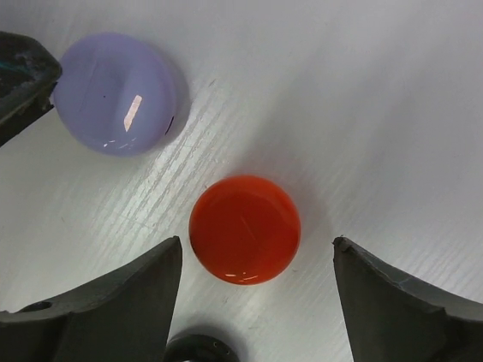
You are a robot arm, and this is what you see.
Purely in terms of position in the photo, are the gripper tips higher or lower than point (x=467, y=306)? Higher
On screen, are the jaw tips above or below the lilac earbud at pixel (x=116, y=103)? Below
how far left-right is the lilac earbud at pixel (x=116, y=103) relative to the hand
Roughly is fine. Left by 2 inches
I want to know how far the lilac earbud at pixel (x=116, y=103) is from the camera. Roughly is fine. 5 inches
